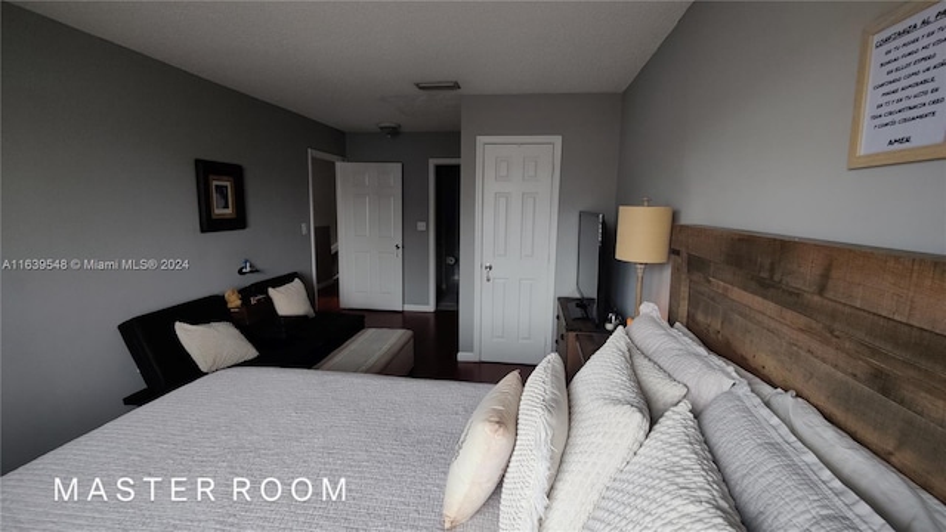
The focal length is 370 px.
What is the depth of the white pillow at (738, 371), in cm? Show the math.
Opposite edges: (671, 325), (773, 395)
True span ≈ 35.6 cm
Apparent span = √((773 − 671)² + (395 − 325)²) = 124 px
Distance = focal length × true span / apparent span = 370 × 35.6 / 124 = 106.2 cm
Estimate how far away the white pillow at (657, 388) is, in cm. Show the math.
Opposite edges: (629, 341), (657, 421)
True span ≈ 23.4 cm
Apparent span = √((657 − 629)² + (421 − 341)²) = 85 px
Distance = focal length × true span / apparent span = 370 × 23.4 / 85 = 101.9 cm
